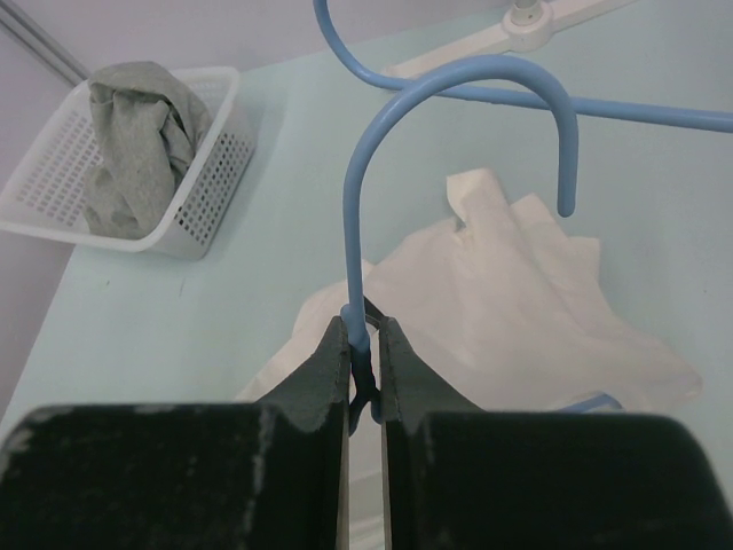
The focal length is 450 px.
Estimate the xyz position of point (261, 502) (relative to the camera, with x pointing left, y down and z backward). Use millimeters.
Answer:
(8, 16, -31)

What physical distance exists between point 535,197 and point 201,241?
0.392 metres

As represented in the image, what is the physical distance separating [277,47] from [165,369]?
495 mm

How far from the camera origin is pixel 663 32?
0.477 metres

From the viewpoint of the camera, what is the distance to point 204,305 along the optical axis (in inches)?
21.43

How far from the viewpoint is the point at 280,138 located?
62.5cm

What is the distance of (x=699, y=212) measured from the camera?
388 mm

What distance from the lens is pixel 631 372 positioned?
35.6cm

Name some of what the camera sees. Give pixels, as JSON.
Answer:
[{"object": "blue hanger", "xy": [356, 229]}]

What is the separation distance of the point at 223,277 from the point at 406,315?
264 mm

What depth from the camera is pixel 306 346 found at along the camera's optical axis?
45.4cm

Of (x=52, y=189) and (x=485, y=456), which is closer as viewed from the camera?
(x=485, y=456)

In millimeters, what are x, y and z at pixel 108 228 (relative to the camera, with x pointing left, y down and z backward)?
(356, -67, -599)

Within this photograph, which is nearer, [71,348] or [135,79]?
[135,79]

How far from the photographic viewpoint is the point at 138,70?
1.584 feet

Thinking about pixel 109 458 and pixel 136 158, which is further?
pixel 136 158

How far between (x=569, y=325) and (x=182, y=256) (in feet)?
1.450

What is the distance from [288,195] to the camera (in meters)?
0.573
